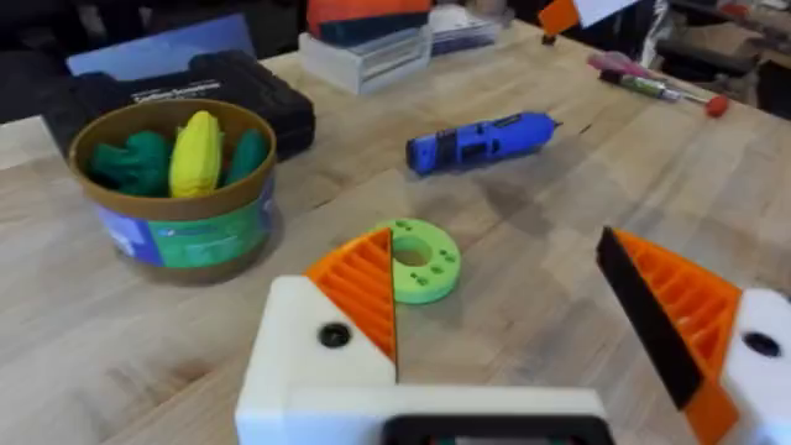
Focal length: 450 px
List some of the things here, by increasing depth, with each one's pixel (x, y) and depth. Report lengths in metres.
brown bucket: [216, 236], 0.319 m
yellow toy corn: [195, 162], 0.326 m
green toy vegetable: [140, 168], 0.329 m
green toy vegetable: [251, 151], 0.345 m
green plastic ring: [425, 261], 0.398 m
black tool case: [235, 77], 0.497 m
blue electric screwdriver: [524, 132], 0.532 m

